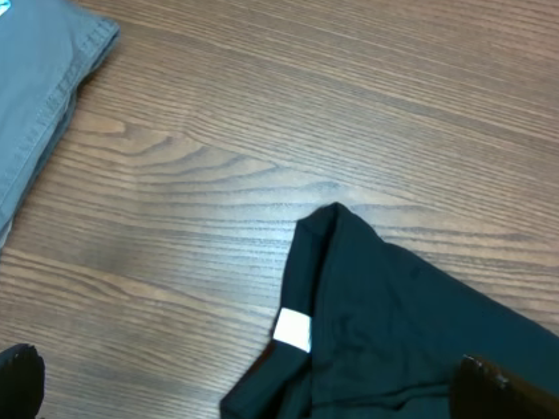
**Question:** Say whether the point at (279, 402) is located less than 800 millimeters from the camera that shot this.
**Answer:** yep

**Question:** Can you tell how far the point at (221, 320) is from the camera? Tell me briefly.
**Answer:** 345 millimeters.

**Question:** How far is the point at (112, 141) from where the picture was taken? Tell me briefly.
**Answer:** Around 347 millimeters.

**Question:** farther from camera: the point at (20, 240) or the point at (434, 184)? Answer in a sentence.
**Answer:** It's the point at (434, 184).

